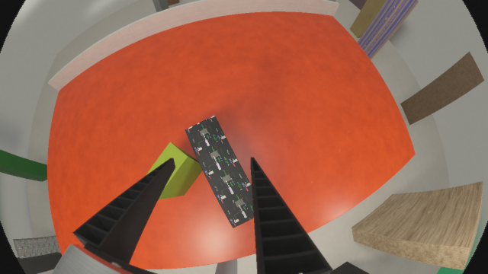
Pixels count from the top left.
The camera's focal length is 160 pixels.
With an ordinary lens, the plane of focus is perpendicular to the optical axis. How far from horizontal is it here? 17 degrees.
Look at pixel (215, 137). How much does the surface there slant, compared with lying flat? 0 degrees.
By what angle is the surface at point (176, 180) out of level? 90 degrees.
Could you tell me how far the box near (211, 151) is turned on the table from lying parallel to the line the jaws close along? 63 degrees.
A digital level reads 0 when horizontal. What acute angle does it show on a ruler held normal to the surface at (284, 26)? 90 degrees.
